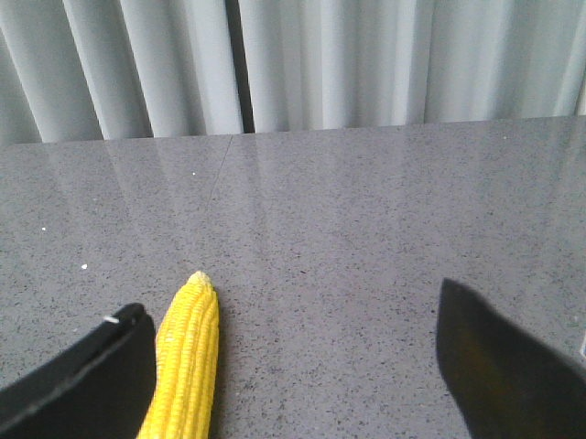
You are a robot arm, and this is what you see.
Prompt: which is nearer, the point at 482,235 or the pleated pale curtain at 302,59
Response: The point at 482,235 sits closer.

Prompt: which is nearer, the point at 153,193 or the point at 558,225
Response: The point at 558,225 sits closer.

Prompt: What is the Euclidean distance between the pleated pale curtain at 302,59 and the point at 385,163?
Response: Best guess: 222 mm.

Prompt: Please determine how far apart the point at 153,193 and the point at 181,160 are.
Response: About 100 mm, straight-line.

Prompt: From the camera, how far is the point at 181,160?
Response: Roughly 690 mm.

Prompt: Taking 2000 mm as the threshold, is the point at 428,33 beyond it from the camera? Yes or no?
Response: No.

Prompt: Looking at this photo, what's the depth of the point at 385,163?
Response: 635 mm.

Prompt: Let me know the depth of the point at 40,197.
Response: The camera is 620 mm from the point at 40,197.

